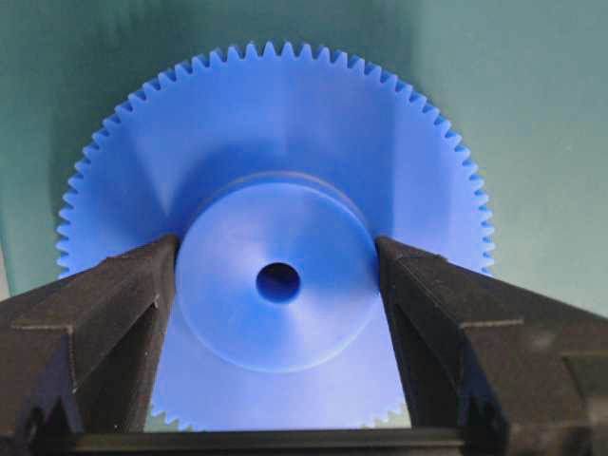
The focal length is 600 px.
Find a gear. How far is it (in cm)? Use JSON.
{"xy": [281, 159], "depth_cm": 16.2}
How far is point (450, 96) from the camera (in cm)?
17.4
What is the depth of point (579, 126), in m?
0.178
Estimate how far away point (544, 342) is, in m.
0.090
